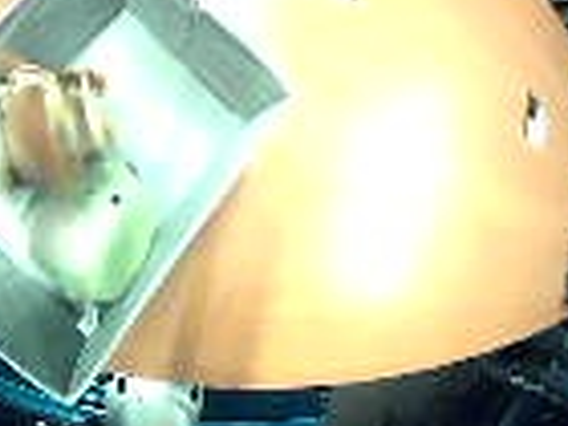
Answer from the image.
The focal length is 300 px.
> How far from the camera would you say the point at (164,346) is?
Approximately 15.2 inches.
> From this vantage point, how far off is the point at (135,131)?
Approximately 13.4 inches.
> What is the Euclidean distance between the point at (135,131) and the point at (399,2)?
Approximately 20.5 inches.
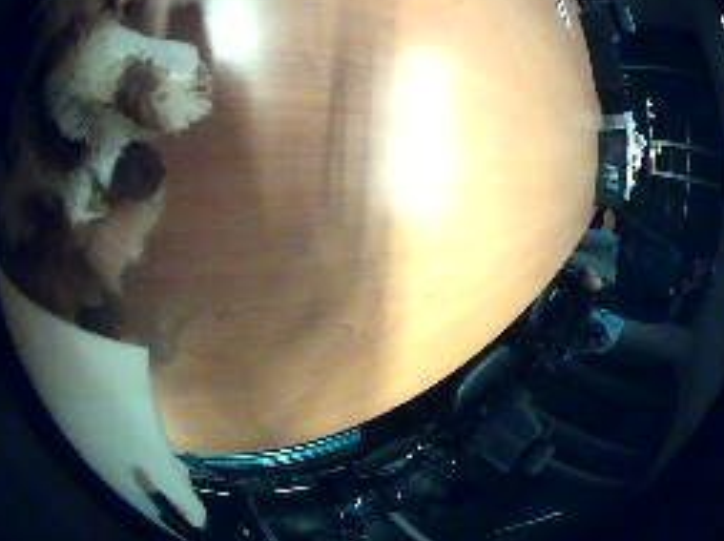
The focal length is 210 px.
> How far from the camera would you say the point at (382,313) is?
Approximately 5.5 inches.
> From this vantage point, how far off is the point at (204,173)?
Approximately 2.5 inches.
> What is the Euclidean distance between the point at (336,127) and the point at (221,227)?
Approximately 2.5 inches.
